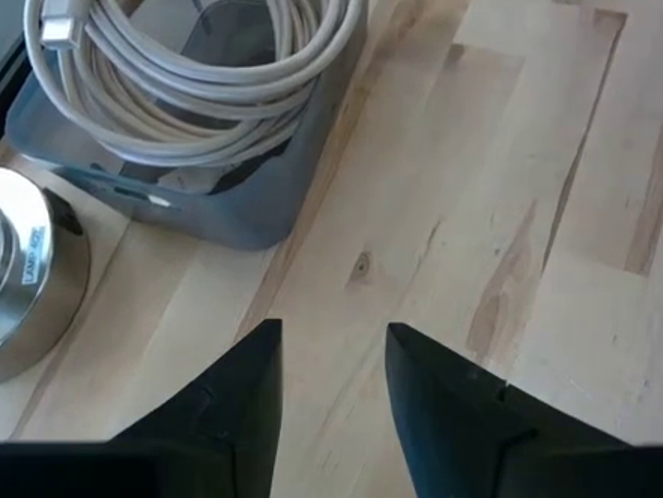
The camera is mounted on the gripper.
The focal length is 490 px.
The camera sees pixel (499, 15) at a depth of 31.5 cm.
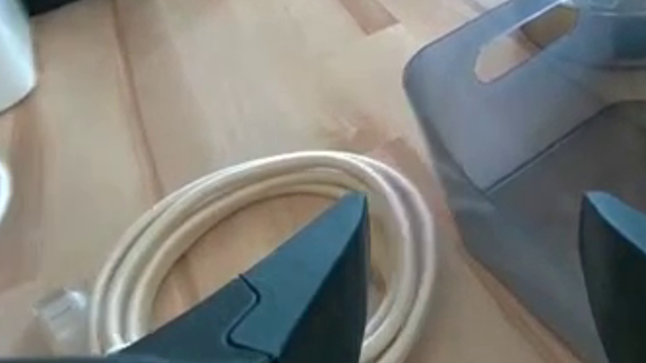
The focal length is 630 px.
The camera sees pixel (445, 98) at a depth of 23.4 cm.
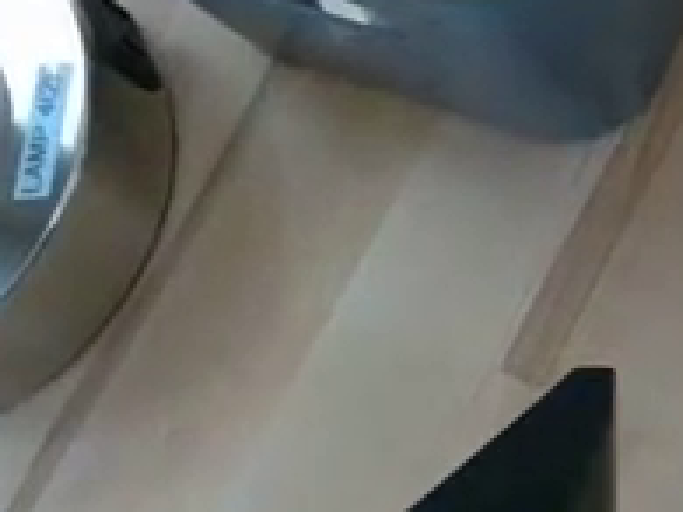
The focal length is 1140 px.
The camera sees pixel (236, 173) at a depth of 30.9 cm.
